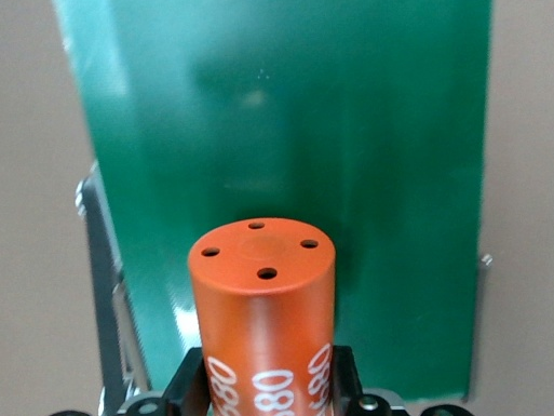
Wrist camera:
**Question:** Less than 6.1 cm between the lens and the surface at (x=382, y=43)?
**Answer:** No

**Question:** Give the depth of the surface at (x=121, y=256) relative to the camera. Use cm. A rough figure will do.
**Answer:** Somewhere near 18 cm.

**Question:** Compute the depth of the surface at (x=499, y=308) in camera coordinates. Use cm. A rough figure will do.
**Answer:** Roughly 25 cm from the viewpoint.

**Question:** Tell me the distance between the surface at (x=260, y=183) and the surface at (x=407, y=343). Use cm. A rough figure will do.
**Answer:** roughly 10 cm

**Question:** So is the surface at (x=260, y=183) further from the camera than 7 cm, would you say?
**Answer:** Yes

**Question:** From the camera, how far is the surface at (x=51, y=213)? Use cm. A rough figure will do.
**Answer:** Around 25 cm.

